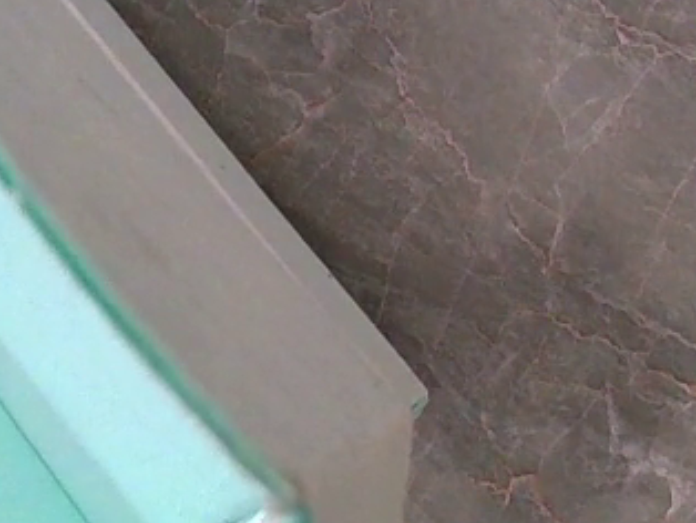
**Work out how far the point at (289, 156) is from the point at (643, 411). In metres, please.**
approx. 0.111 metres

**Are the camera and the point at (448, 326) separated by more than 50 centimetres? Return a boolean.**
false

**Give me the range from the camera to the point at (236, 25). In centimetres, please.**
approx. 23.5 centimetres

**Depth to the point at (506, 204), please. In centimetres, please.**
approx. 21.8 centimetres

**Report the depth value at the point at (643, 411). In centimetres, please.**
approx. 21.0 centimetres

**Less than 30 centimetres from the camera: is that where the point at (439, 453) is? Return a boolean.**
true

